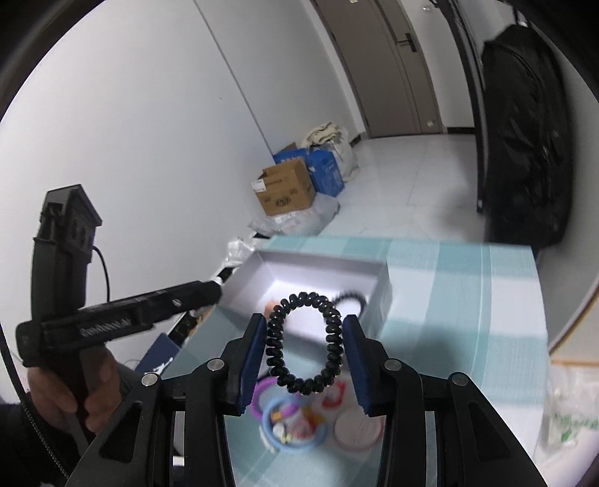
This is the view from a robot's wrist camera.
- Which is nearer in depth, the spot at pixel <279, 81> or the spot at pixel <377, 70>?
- Going with the spot at pixel <279, 81>.
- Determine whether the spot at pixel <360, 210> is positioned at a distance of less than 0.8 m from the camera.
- No.
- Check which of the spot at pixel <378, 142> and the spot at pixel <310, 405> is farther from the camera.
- Looks like the spot at pixel <378, 142>.
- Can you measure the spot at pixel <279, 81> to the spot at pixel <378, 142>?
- Best guess: 1.21 m.
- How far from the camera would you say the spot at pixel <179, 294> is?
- It's roughly 0.14 m from the lens.
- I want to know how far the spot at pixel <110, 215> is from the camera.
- Roughly 0.65 m from the viewpoint.
